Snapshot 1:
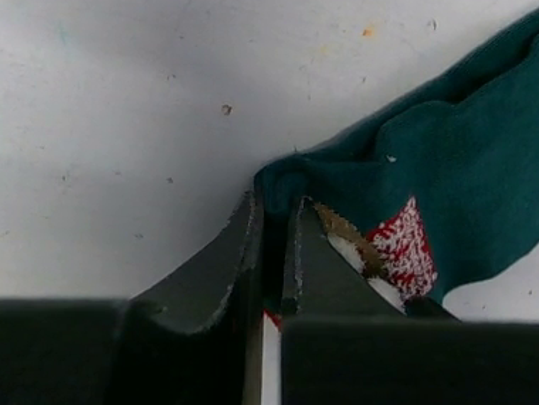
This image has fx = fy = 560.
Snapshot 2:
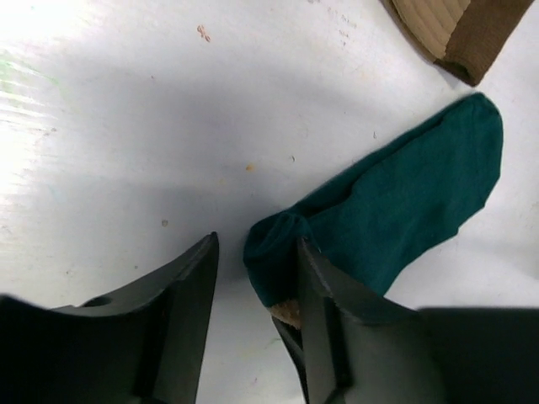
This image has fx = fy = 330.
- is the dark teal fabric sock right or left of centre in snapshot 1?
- right
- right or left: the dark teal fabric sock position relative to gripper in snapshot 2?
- right
